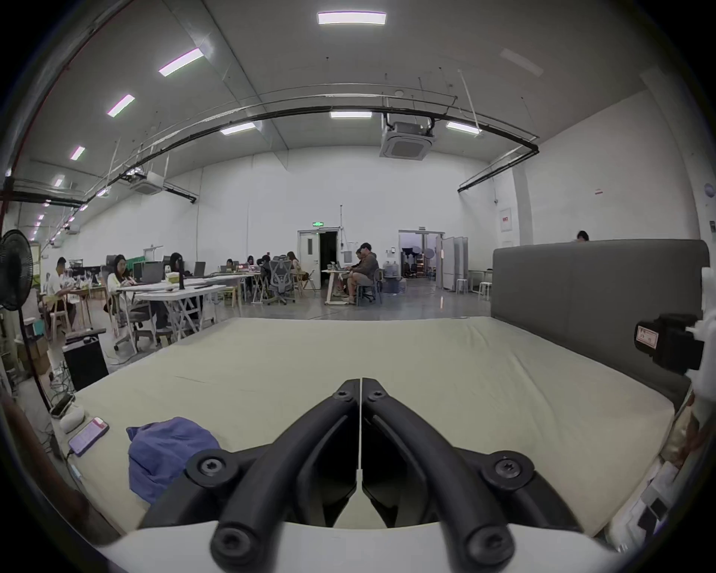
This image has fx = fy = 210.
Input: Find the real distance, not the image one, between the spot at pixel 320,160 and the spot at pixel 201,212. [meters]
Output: Roughly 5.15 m in a straight line.
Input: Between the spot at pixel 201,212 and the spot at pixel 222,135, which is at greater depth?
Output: The spot at pixel 201,212 is more distant.
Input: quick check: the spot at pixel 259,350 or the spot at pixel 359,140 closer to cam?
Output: The spot at pixel 259,350 is closest.
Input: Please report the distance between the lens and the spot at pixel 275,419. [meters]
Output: Depth: 0.44 m.
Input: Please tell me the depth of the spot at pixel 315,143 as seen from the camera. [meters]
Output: 6.41 m or so.
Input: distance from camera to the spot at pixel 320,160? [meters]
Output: About 6.71 m from the camera.
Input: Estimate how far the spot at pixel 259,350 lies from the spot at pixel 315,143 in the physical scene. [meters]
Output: I'd say 7.83 m.
